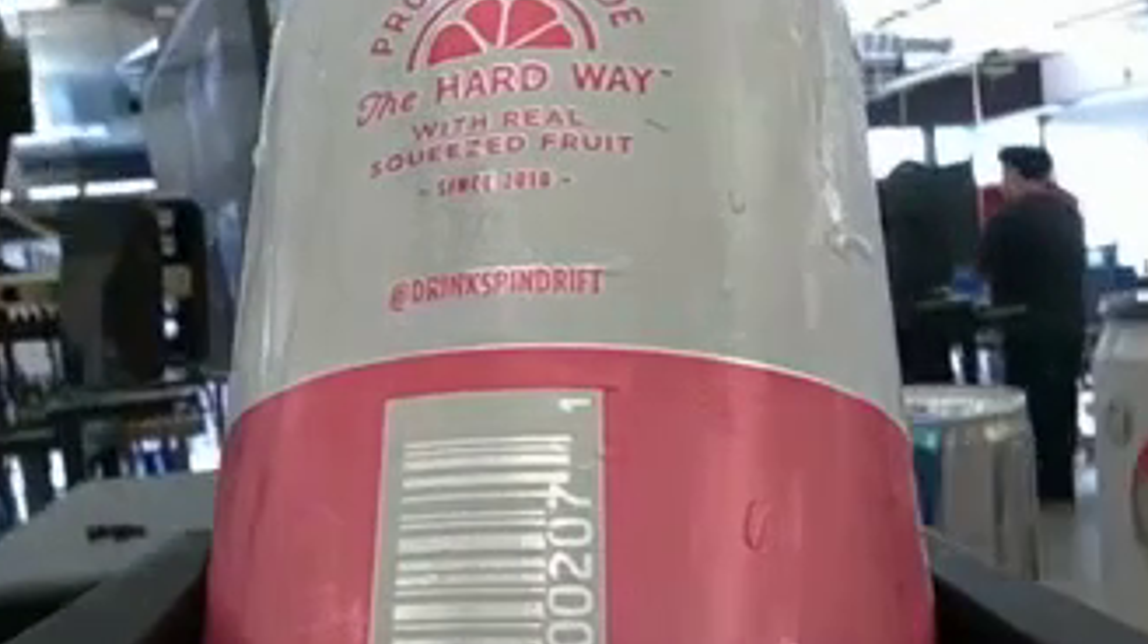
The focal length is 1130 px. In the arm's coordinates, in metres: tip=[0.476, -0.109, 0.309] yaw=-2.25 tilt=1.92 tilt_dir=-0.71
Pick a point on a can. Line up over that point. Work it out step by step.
Can: pixel (572, 446)
Where the gripper would land: (566, 568)
Gap right in the image ≈ -0.002 m
Gap up in the image ≈ -0.028 m (measured parallel to the ground, though from here the point appears above the landing spot)
Image right, in the arm's axes = (cos(yaw), sin(yaw)) = (cos(-2.25), sin(-2.25)) = (-0.628, -0.778)
Image up, in the arm's axes = (-sin(yaw), cos(yaw)) = (0.778, -0.628)
Move = gap right × image right + gap up × image up = -0.002 × (-0.628, -0.778) + (-0.028) × (0.778, -0.628) = (-0.021, 0.019) m
New position = tip + move = (0.476, -0.109) + (-0.021, 0.019) = (0.455, -0.090) m
Distance to move = √((-0.021)² + 0.019²) = 0.028 m
Lined up to begin with (within 0.02 m)? 0.028 ≥ 0.02, so no
